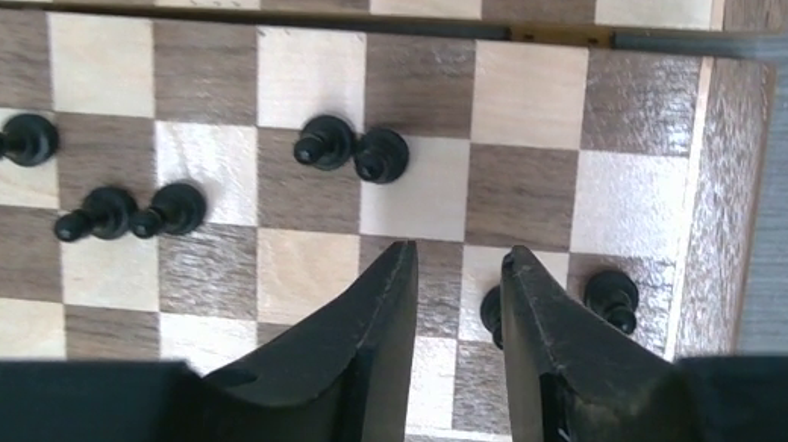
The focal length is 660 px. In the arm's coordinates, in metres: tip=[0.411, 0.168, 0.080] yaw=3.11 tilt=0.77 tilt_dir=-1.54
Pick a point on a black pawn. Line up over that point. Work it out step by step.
Black pawn: at (28, 138)
Going straight down, the gripper lands at: (465, 228)
Error right in the image ≈ -0.124 m
Error up in the image ≈ 0.026 m
Image right, in the arm's axes = (cos(yaw), sin(yaw)) = (cos(3.11), sin(3.11)) = (-1.000, 0.032)
Image up, in the arm's axes = (-sin(yaw), cos(yaw)) = (-0.032, -1.000)
Move = error right × image right + error up × image up = -0.124 × (-1.000, 0.032) + 0.026 × (-0.032, -1.000) = (0.123, -0.030) m
New position = tip + move = (0.411, 0.168) + (0.123, -0.030) = (0.534, 0.138) m
Length of the move = √(0.123² + (-0.030)²) = 0.127 m
Lined up already (within 0.02 m)? 0.127 ≥ 0.02, so no
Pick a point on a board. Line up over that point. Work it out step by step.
Board: at (585, 149)
Going straight down, the gripper lands at: (465, 228)
Error right in the image ≈ 0.034 m
Error up in the image ≈ 0.023 m
Image right, in the arm's axes = (cos(yaw), sin(yaw)) = (cos(3.11), sin(3.11)) = (-1.000, 0.032)
Image up, in the arm's axes = (-sin(yaw), cos(yaw)) = (-0.032, -1.000)
Move = error right × image right + error up × image up = 0.034 × (-1.000, 0.032) + 0.023 × (-0.032, -1.000) = (-0.035, -0.022) m
New position = tip + move = (0.411, 0.168) + (-0.035, -0.022) = (0.376, 0.146) m
Length of the move = √((-0.035)² + (-0.022)²) = 0.041 m
Lined up already (within 0.02 m)? 0.041 ≥ 0.02, so no
